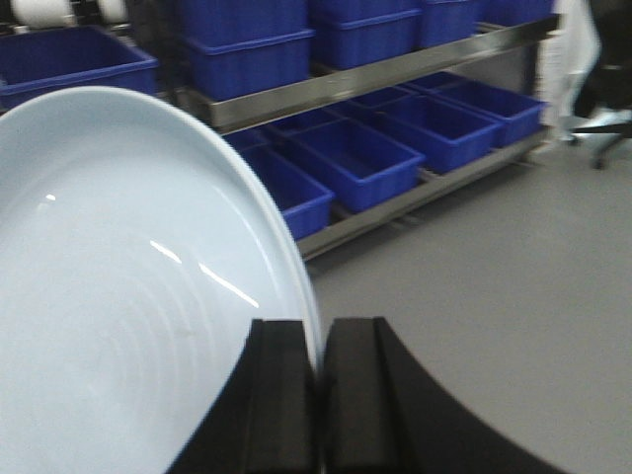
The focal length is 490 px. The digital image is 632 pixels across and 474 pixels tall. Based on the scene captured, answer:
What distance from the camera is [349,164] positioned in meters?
2.245

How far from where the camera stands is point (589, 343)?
148.0 centimetres

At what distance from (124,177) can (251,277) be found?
70 millimetres

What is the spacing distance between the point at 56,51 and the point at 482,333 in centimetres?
159.5

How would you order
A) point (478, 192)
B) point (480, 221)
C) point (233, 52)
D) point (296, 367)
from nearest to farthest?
point (296, 367), point (233, 52), point (480, 221), point (478, 192)

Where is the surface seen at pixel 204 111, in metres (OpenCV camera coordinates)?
(-0.325, -0.316, 1.430)

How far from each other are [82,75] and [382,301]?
1178 mm

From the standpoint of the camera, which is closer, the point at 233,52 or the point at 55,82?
the point at 55,82

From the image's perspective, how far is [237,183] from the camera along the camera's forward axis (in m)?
0.166

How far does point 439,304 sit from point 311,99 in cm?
83.0

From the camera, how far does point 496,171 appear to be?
2634 mm

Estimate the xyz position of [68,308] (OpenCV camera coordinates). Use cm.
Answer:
(-9.9, 3.6, 19.6)

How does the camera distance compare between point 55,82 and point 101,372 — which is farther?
point 55,82

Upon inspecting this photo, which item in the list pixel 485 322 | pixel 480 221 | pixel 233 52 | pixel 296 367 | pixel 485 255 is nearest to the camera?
pixel 296 367

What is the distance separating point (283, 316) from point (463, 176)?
224.2 cm

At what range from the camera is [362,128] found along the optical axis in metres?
2.217

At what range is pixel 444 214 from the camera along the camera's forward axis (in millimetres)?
2285

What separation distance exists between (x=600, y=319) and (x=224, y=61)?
1.398m

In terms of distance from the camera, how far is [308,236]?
5.822 ft

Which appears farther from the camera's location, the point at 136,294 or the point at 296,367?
the point at 136,294

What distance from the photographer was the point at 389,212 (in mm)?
2019

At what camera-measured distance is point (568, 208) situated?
7.288 feet

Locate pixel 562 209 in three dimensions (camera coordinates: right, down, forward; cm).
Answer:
(110.7, -4.1, 221.9)
